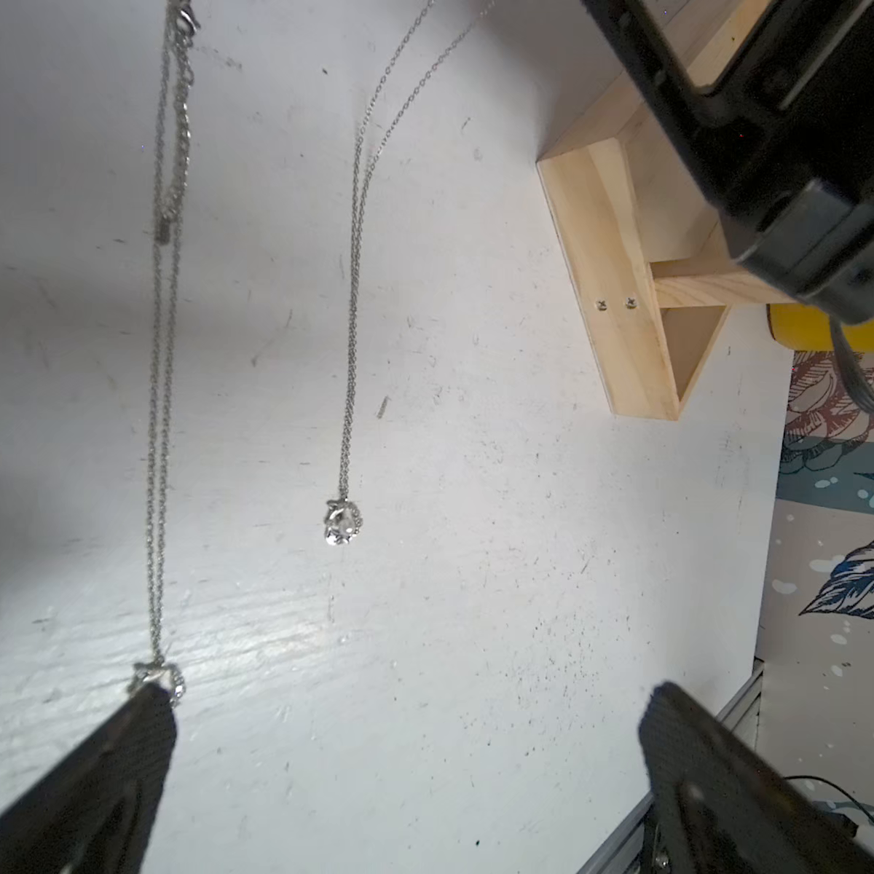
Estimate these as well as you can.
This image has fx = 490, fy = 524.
> Would the gripper have to move left or right to meet the wooden stand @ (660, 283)?
right
> gripper pushed 40cm where it points... still short of the wooden stand? Answer yes or no.
No
> Does the hand have to go higher or lower in its camera image to point at the wooden stand?
up
